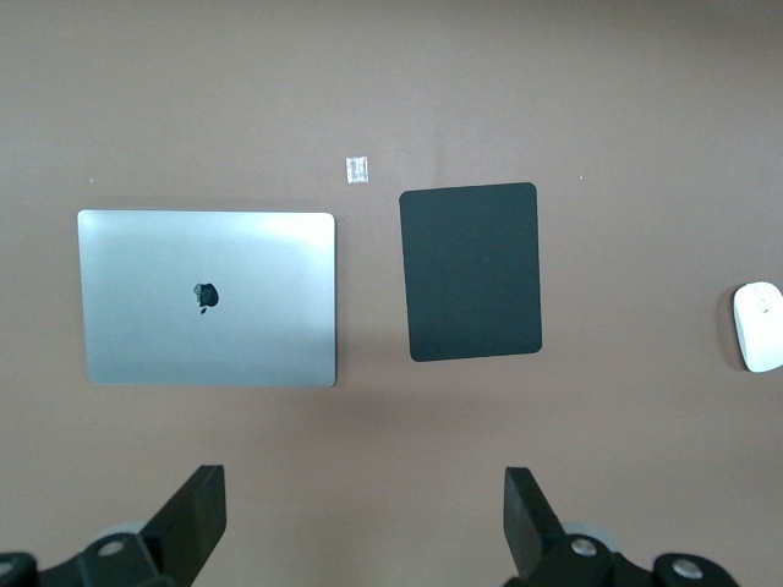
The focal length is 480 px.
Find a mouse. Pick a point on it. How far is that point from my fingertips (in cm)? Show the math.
Where the fingertips would meet: at (365, 478), depth ≈ 16.4 cm
Mouse: at (761, 325), depth ≈ 56.8 cm
Ahead = object depth - fingertip depth = 56.8 - 16.4 = 40.4 cm
Right of the fingertips ≈ 45.3 cm
Down from the fingertips ≈ -2.9 cm
Distance = √(ahead² + right² + down²) = √(40.4² + 45.3² + (-2.9)²) = 60.8 cm
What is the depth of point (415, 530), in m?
0.62
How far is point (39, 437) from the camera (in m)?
0.60
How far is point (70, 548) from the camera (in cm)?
61.8
